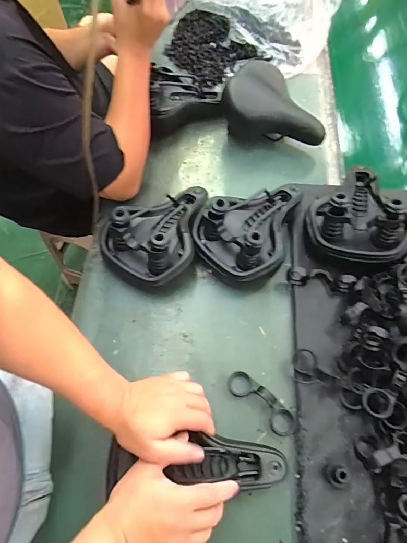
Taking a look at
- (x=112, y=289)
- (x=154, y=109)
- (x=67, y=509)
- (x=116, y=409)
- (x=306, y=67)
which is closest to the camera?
(x=116, y=409)

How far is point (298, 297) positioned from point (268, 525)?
35.9cm

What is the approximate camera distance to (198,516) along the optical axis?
40.1 centimetres

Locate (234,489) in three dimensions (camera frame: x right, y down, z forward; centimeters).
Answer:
(4.0, 28.0, 43.7)

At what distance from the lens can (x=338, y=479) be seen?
47.9 centimetres

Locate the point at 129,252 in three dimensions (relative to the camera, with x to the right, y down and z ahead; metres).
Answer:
(-0.142, -0.036, 0.651)

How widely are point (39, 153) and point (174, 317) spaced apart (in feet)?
1.200

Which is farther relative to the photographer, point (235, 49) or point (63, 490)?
point (235, 49)

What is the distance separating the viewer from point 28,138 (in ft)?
1.799

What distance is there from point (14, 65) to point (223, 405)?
60.4cm

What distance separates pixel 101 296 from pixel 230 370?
284 millimetres

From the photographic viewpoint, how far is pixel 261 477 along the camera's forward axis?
1.568ft

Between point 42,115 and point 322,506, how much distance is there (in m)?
0.716

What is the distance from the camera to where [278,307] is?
0.635 meters

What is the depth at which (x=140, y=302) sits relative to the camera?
2.136 ft

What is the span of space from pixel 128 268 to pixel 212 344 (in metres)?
0.206

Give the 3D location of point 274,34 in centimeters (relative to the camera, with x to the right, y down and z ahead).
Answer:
(21.0, -69.7, 100.2)

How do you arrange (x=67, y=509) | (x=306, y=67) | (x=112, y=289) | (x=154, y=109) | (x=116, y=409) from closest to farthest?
1. (x=116, y=409)
2. (x=67, y=509)
3. (x=112, y=289)
4. (x=154, y=109)
5. (x=306, y=67)

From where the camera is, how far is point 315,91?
2.977 feet

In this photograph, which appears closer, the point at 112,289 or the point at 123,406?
the point at 123,406

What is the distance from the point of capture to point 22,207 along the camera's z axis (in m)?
0.767

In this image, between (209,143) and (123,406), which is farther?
(209,143)

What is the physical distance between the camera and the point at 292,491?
51.5 cm
